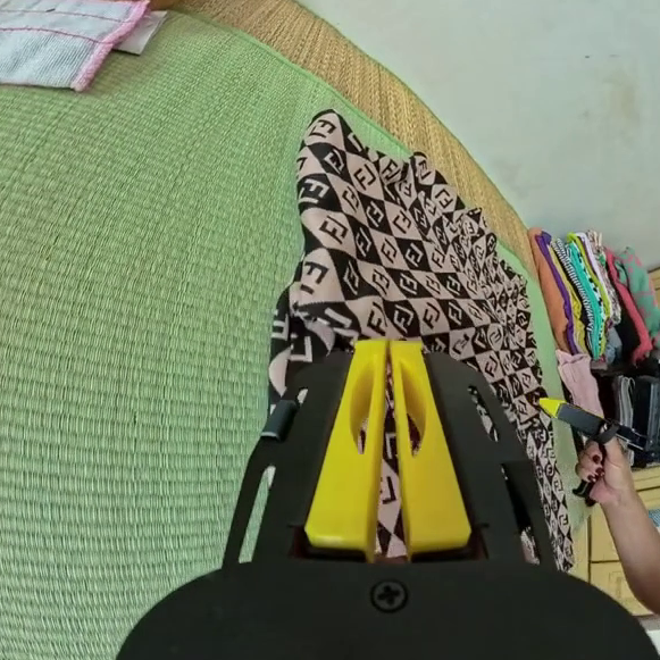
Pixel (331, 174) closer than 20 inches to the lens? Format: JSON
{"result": true}
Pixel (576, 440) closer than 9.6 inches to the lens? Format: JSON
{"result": false}
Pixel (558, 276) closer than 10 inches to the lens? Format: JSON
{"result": false}
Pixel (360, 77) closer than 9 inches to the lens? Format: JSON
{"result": false}
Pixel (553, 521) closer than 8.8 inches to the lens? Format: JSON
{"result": false}
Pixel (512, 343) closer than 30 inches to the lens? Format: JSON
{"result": true}
